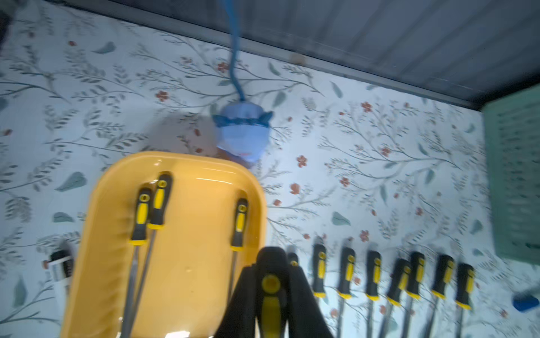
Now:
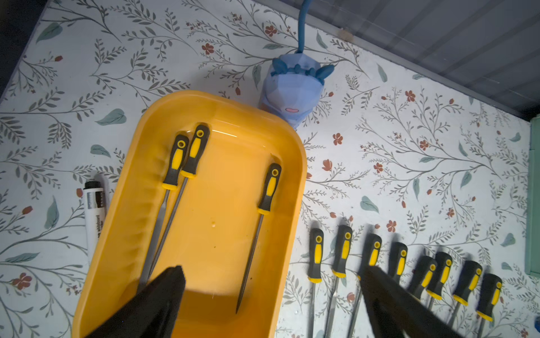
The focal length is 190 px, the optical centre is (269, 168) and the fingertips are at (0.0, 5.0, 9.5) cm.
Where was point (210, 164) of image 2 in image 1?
[178, 210]
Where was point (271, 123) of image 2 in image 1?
[227, 167]
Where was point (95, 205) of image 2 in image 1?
[63, 276]
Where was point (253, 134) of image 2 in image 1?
[216, 175]
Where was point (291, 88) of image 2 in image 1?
[236, 138]
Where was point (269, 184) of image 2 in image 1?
[238, 220]
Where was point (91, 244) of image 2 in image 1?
[62, 316]
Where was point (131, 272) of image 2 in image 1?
[109, 334]
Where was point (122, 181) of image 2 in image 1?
[83, 248]
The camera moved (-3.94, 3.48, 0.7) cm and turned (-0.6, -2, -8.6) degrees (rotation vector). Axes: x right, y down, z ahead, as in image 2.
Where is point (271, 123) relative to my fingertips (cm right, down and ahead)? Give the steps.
Same point in image 1: (227, 167)
Lens distortion: small
Without the rotation = (227, 167) rotated by (0.6, 2, 8.6) degrees = (235, 159)
Shift in x = 235 - 271 = -36 px
Pixels from centre = 235 - 269 = -34 px
Depth = (focal length * move right - pixels from centre * move ahead) / shift = (190 * (-3.94) - (-34) * 0.7) / (-36) = (-748.6 - (-23.8)) / (-36) = -724.8 / (-36) = 20.1 cm
Right of the camera ≈ 0.2 cm
Down from the camera ≈ -4.5 cm
Offset = (right, down, depth) - fingertips = (0.2, -4.5, 20.1) - (0.0, 5.0, 9.5) = (0.2, -9.5, 10.6) cm
If I closed now, would that point be between the fingertips? no
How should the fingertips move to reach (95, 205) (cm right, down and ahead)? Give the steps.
Same point in image 1: (63, 276)
Lens distortion: small, but non-square pixels can throw off triangulation
Depth ≈ 20.2 cm
Right of the camera ≈ -18.6 cm
Down from the camera ≈ 3.7 cm
Offset = (right, down, depth) - fingertips = (-18.6, 3.7, 20.2) - (0.0, 5.0, 9.5) = (-18.6, -1.3, 10.7) cm
If I closed now, would that point be between the fingertips? no
